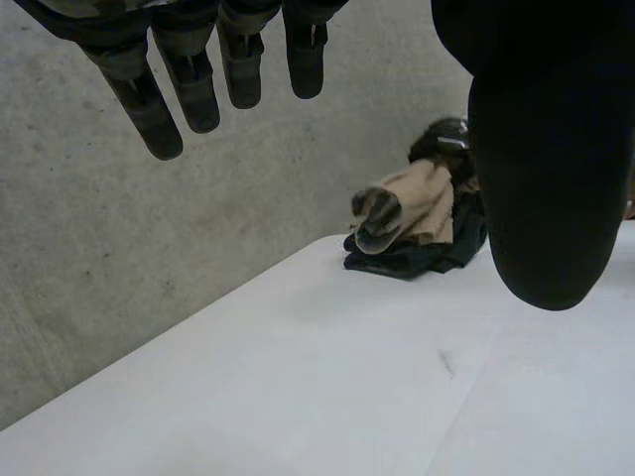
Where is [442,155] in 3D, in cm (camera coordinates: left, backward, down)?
(-19.8, -62.4, -13.9)

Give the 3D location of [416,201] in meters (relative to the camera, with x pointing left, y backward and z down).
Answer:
(-0.143, -0.571, -0.058)

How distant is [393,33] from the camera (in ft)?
4.281

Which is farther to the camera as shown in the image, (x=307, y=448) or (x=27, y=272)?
(x=27, y=272)

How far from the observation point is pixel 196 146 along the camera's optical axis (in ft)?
2.493

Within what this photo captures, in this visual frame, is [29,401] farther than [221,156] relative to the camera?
No

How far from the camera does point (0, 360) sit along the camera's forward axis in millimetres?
532

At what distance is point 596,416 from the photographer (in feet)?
0.974

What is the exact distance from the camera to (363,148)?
1.172 meters

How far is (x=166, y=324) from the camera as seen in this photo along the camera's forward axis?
0.708 meters

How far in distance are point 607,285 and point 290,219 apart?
2.122 ft

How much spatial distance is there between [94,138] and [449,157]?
572 mm

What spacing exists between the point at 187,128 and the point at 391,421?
0.630 m

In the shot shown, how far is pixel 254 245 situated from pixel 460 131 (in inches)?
18.90

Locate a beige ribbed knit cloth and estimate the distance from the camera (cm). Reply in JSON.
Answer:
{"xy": [418, 203], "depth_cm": 57.3}

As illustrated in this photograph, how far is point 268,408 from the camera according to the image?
41.0 centimetres

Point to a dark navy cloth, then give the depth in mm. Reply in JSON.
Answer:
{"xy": [418, 259], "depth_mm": 607}

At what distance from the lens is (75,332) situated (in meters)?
0.600

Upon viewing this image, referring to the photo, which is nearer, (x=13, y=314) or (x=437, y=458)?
(x=437, y=458)
